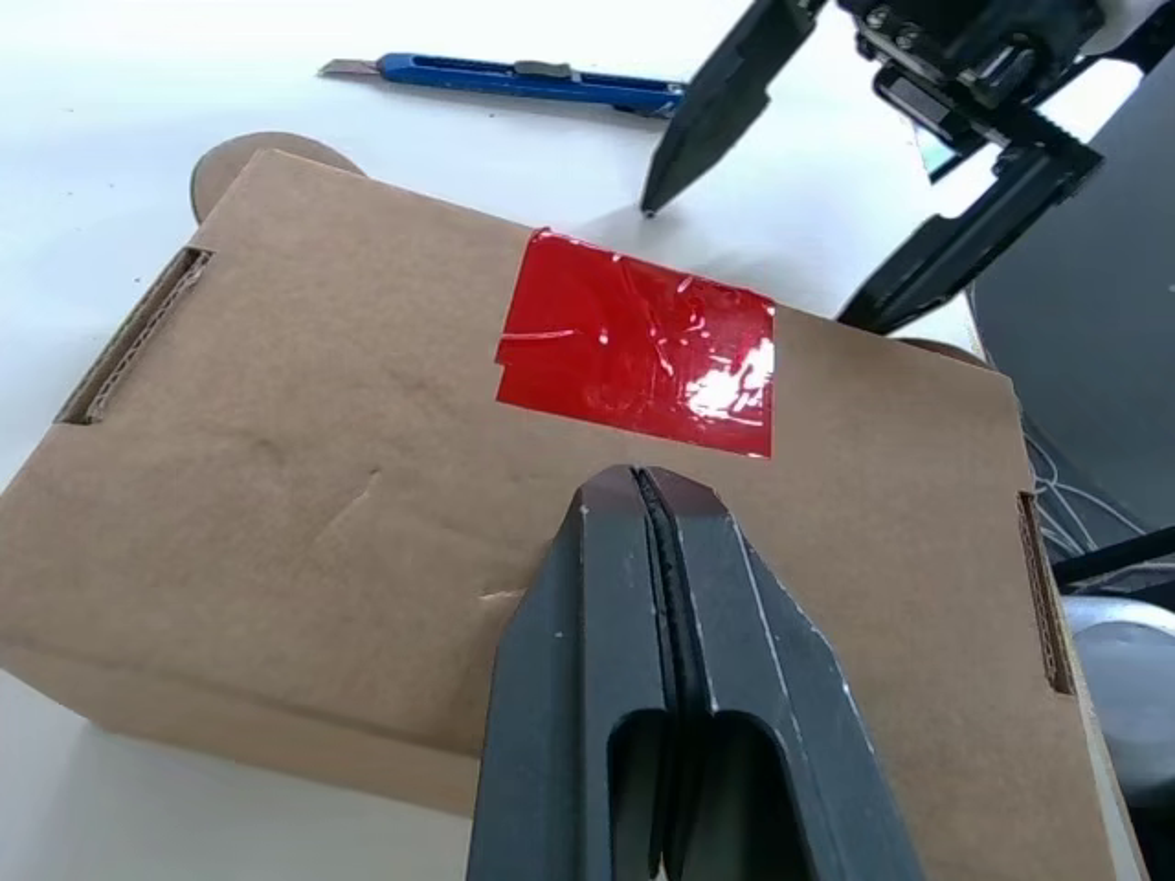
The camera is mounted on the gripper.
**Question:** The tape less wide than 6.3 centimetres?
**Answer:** yes

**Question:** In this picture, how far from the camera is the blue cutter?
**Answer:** roughly 25.4 centimetres

